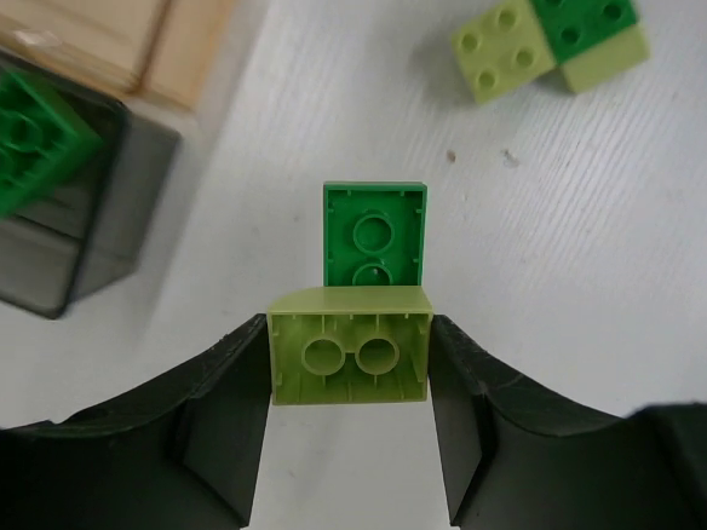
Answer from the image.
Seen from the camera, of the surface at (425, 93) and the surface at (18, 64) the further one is the surface at (425, 93).
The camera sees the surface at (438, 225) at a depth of 23 cm.
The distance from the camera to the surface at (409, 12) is 21 cm.
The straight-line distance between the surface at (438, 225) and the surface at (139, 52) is 16 cm.
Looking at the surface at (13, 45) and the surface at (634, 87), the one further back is the surface at (634, 87).
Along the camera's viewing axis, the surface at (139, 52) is 21 cm out.
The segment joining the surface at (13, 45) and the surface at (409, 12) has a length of 16 cm.
